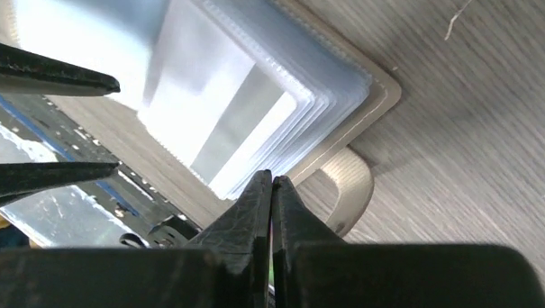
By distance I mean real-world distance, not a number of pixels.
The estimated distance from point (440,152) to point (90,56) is 0.148 metres.
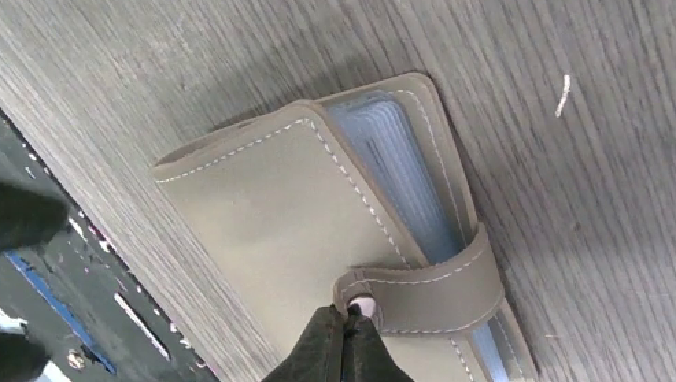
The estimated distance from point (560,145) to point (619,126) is 0.013 metres.
